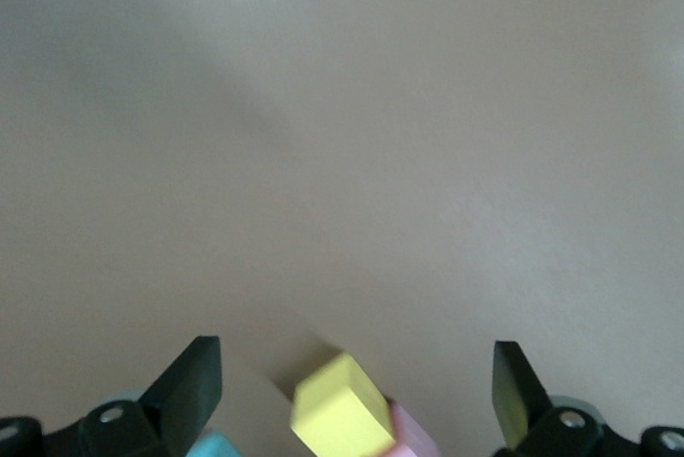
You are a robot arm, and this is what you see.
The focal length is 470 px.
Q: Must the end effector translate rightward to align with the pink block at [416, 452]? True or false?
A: true
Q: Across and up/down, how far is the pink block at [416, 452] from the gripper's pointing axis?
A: right 1.4 inches, down 7.2 inches
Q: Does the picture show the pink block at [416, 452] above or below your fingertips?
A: below
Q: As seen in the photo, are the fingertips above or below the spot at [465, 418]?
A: above
